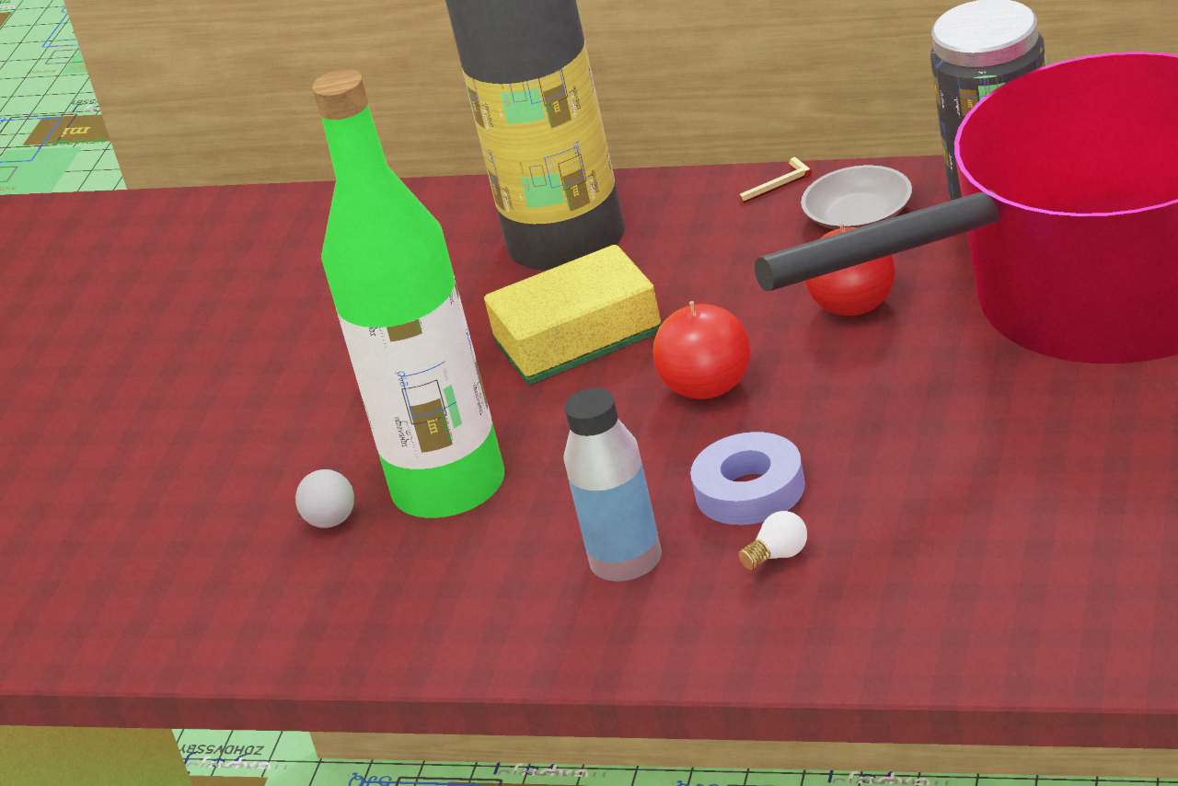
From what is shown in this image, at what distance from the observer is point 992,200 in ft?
5.72

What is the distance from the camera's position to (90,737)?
2442 millimetres

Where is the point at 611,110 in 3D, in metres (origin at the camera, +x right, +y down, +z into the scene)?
(0.020, -0.245, 2.399)

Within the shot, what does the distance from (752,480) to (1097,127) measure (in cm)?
38.3

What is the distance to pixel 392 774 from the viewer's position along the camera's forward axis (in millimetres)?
2945

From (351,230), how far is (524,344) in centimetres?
22.5

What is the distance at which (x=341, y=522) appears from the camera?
1780 mm

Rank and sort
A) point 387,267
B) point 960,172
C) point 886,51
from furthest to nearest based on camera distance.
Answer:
point 886,51 > point 960,172 > point 387,267

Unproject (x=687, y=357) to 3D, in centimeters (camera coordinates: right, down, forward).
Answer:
(6.3, -2.3, 178.7)

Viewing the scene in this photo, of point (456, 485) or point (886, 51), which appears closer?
point (456, 485)

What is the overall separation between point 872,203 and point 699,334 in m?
0.24

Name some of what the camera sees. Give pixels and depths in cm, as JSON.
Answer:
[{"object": "bowl", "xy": [856, 196], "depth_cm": 198.2}, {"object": "hex key", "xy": [779, 181], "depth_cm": 201.5}]

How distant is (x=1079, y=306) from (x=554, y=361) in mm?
357

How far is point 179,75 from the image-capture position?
248.0 centimetres

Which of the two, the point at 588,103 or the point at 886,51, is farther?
the point at 886,51

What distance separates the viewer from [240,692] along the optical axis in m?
1.67

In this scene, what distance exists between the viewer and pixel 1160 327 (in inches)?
68.91

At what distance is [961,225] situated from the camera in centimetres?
173.4
